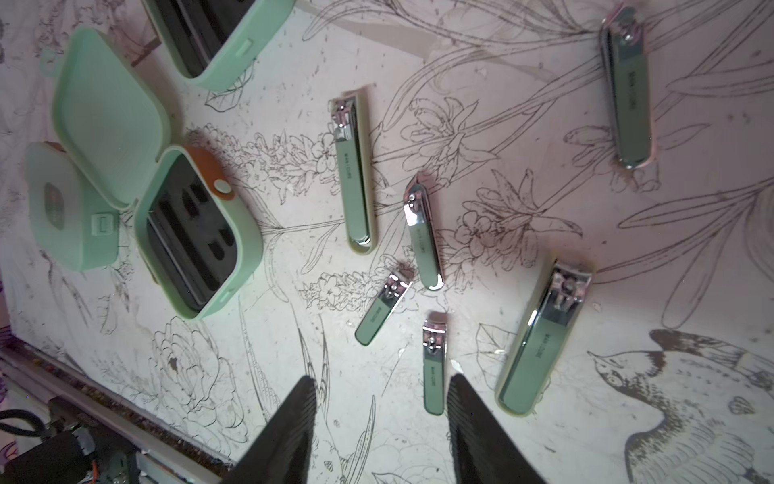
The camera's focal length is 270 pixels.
The separation between the fingertips and the shiny nail clipper at pixel (622, 34) measures 15.3 cm.
Measured in the wrist cam image, the case at pixel (109, 116)'s vertical distance from the end effector's aim line is 7.0 cm up.
The case at pixel (109, 116) lies ahead of the gripper tips, along the gripper axis, by 18.2 cm.
